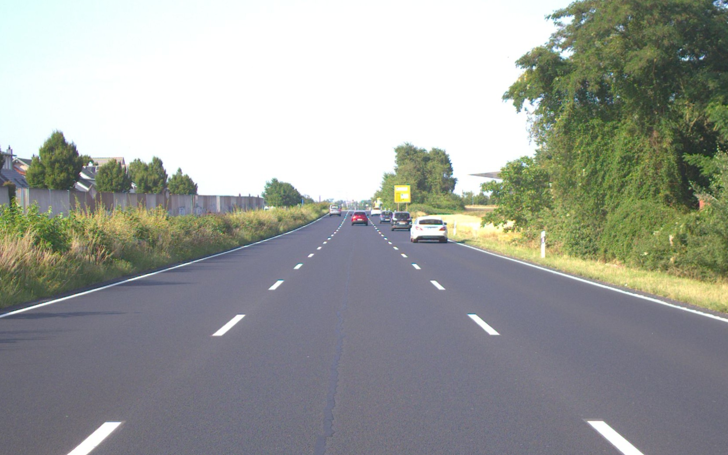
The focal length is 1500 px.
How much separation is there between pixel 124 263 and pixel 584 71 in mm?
22236

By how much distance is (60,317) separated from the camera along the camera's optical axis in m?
22.0

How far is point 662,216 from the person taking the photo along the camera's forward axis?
51.8 meters

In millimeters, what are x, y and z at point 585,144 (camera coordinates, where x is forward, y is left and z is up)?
(54646, -8092, 3006)

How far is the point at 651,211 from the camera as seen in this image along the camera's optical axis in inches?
2057

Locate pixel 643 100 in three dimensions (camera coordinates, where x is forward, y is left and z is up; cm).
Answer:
(5375, -1005, 454)

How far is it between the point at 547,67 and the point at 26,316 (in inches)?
1359

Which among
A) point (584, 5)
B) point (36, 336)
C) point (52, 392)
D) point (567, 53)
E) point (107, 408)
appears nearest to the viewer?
point (107, 408)

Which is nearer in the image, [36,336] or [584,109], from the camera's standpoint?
[36,336]

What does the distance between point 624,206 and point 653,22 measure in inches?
263

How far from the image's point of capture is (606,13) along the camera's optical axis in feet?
168

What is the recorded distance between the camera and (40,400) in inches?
481

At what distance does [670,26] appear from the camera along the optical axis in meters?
49.4

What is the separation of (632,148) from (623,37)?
4303 mm

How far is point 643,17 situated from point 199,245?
57.7 feet

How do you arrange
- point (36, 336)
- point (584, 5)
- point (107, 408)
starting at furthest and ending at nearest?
point (584, 5)
point (36, 336)
point (107, 408)

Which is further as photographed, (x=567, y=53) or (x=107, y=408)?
(x=567, y=53)

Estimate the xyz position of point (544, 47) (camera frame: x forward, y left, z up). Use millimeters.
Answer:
(53708, -6482, 6412)

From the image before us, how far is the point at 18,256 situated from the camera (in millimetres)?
27676

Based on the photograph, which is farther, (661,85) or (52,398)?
(661,85)

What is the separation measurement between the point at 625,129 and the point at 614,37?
381cm

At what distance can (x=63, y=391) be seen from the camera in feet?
42.3

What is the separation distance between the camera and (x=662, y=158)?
176 feet
